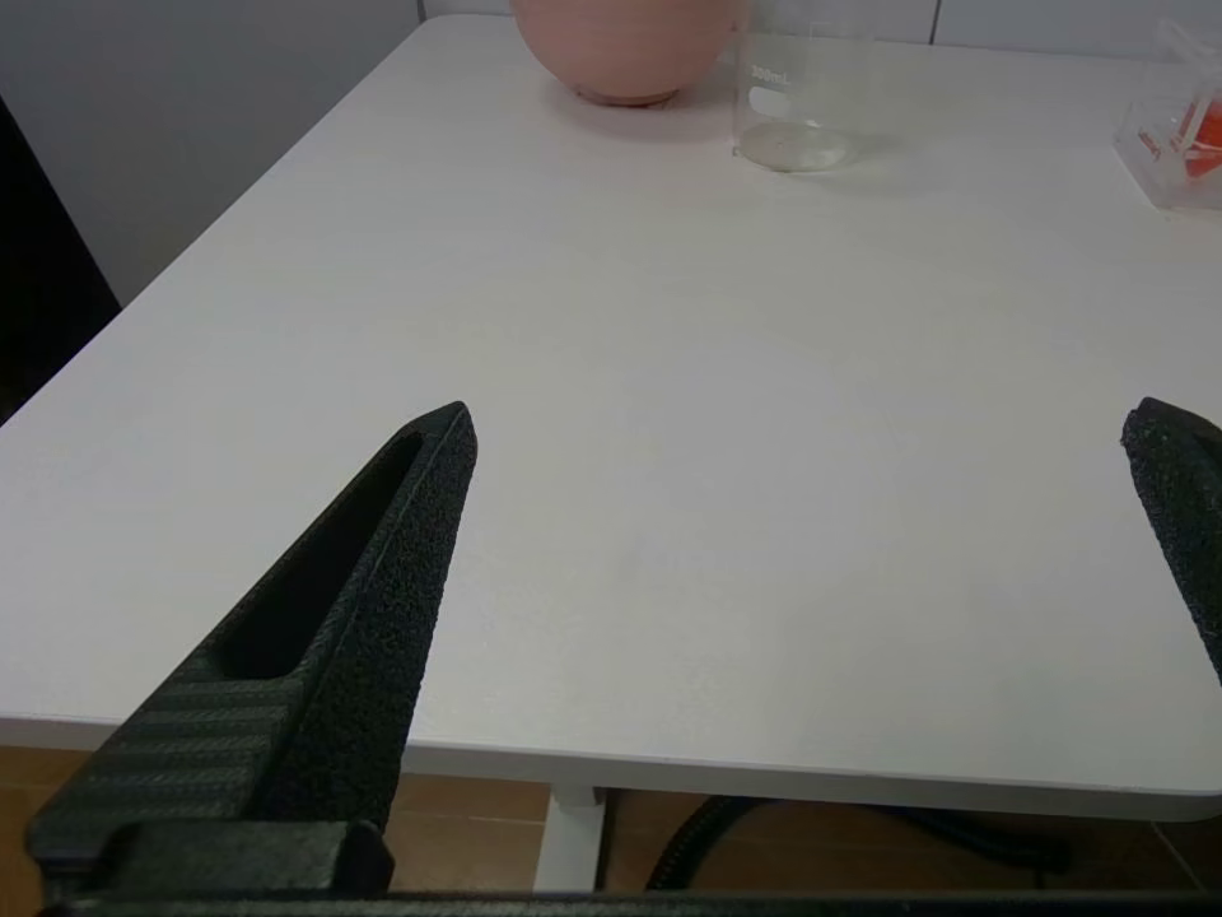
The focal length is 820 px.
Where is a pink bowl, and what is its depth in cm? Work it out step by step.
Location: (626, 49)
Endpoints: (532, 52), (719, 52)
Span in pixels = 719 - 532 = 187 px
Real span: about 11.4 cm
Depth = focal length * real span / span in pixels = 820 * 11.4 / 187 = 50.0 cm
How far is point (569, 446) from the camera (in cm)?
29.8
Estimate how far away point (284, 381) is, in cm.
31.8
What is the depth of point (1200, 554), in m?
0.10
